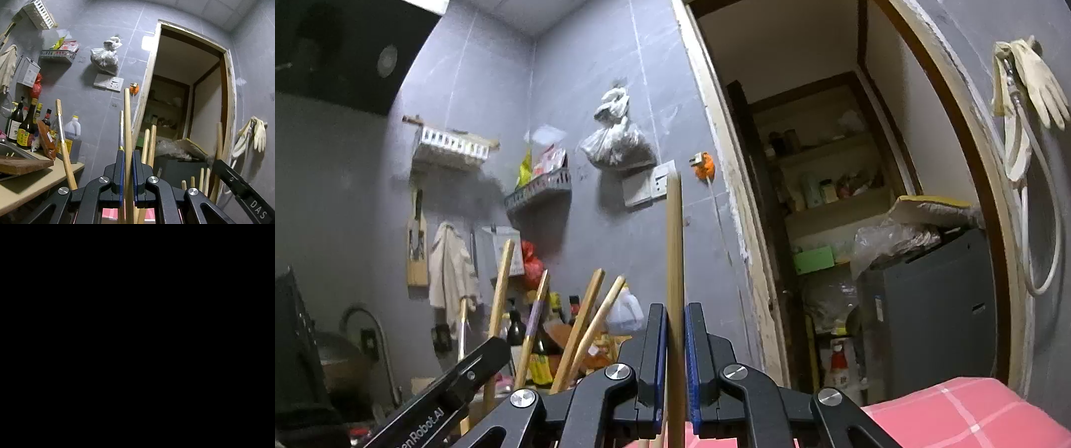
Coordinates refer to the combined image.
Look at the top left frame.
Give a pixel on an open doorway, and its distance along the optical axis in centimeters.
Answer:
(185, 104), 210.8 centimeters

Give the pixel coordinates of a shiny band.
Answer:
(61, 130)

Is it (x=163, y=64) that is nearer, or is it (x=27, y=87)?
(x=27, y=87)

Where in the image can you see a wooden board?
(4, 162)

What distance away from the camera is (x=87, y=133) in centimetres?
70.3

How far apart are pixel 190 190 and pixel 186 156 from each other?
1.280 meters

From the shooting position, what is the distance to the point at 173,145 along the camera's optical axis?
1254 millimetres

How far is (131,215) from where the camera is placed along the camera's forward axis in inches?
3.18

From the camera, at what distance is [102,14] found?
3.004 ft

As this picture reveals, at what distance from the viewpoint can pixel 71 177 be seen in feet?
0.311

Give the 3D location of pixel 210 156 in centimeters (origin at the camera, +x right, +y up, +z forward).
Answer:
(73.9, -42.3, 109.7)

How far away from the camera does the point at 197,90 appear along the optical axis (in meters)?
1.951

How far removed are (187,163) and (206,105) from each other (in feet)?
2.791

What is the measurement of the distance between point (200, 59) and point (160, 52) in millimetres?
570

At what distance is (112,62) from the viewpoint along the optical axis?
28.44 inches

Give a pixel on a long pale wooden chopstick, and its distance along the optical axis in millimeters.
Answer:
[127, 122], 150 millimeters

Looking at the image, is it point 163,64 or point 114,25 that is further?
point 163,64

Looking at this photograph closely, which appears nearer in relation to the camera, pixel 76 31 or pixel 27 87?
pixel 27 87

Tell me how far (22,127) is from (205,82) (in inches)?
81.53

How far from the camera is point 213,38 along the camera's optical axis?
98.5 cm

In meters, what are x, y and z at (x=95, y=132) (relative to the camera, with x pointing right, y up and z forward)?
(-0.237, -0.116, 0.709)
